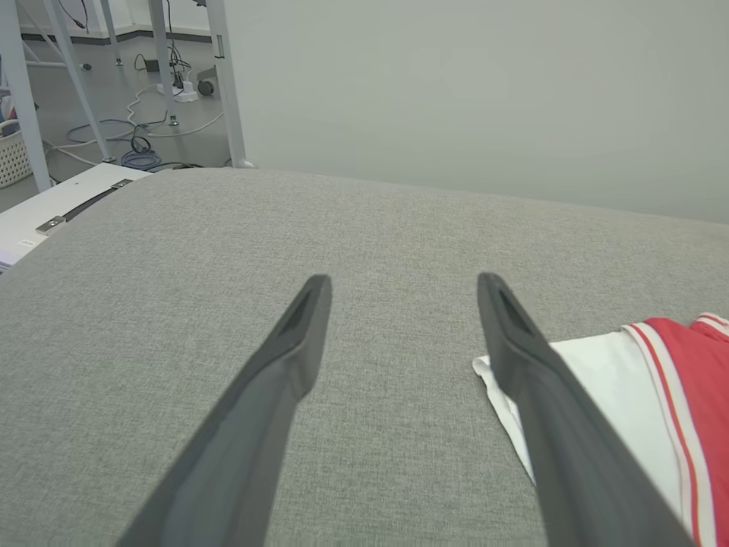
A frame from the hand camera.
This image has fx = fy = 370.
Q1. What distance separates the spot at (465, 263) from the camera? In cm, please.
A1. The camera is 31.3 centimetres from the spot at (465, 263).

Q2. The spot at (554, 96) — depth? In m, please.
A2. About 0.551 metres from the camera.

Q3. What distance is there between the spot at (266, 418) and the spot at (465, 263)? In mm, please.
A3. ~267 millimetres

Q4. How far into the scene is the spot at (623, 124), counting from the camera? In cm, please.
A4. The spot at (623, 124) sits about 56.1 centimetres away.

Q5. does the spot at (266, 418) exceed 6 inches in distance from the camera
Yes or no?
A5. No

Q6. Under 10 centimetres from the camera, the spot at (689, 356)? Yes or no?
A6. No

